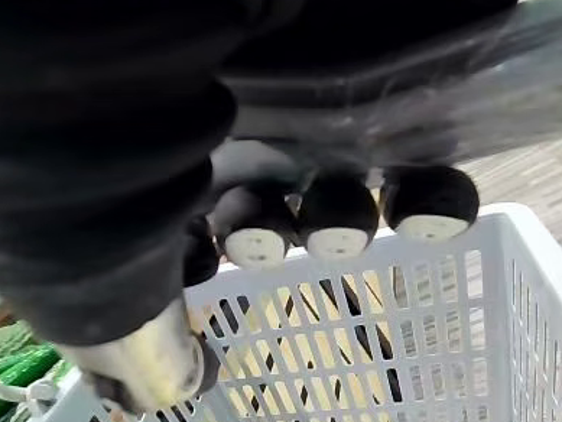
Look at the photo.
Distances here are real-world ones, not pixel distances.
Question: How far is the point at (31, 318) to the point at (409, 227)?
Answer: 83 millimeters

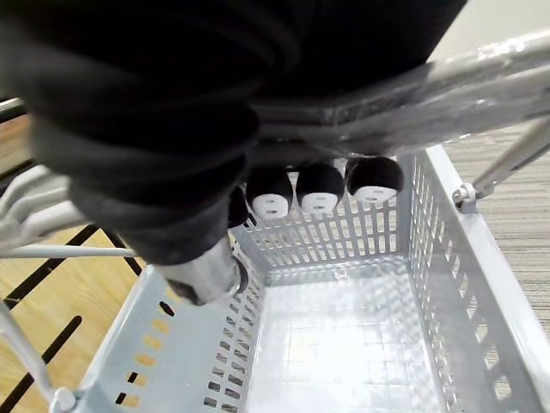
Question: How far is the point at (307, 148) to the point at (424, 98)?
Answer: 36 millimeters

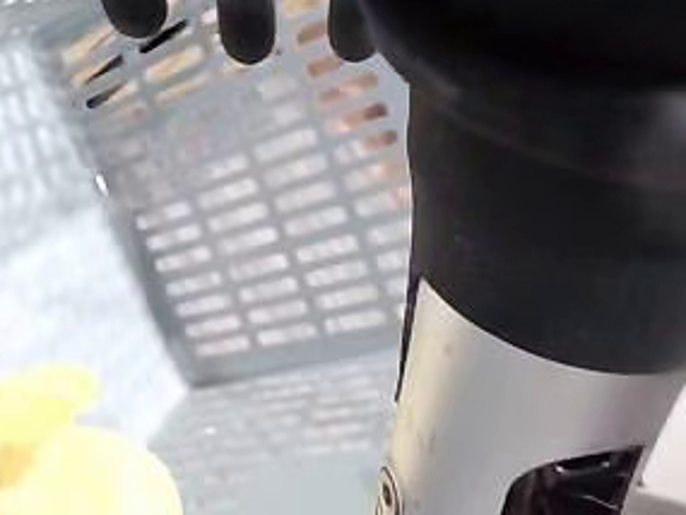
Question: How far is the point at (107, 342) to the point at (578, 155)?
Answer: 367 millimeters

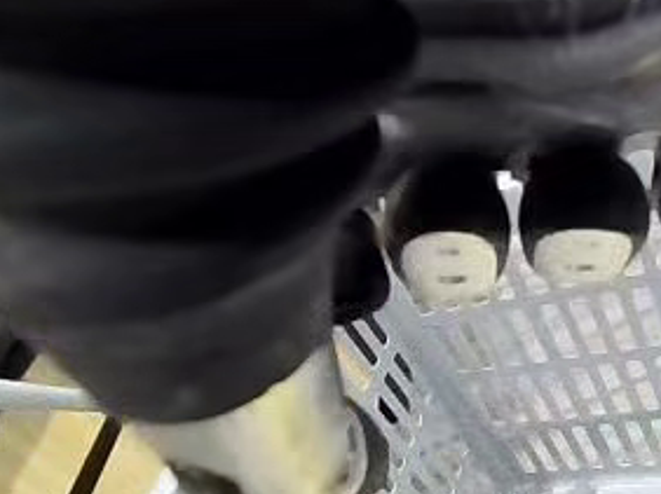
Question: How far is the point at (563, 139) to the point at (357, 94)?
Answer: 50 millimeters

